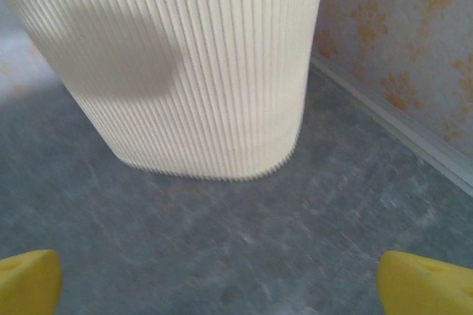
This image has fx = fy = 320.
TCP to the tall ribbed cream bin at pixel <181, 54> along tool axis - 11.9 cm.
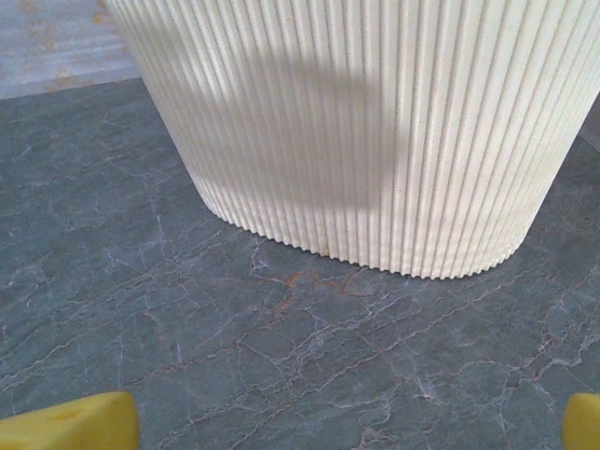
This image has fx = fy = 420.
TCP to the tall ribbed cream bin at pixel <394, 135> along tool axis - 8.0 cm.
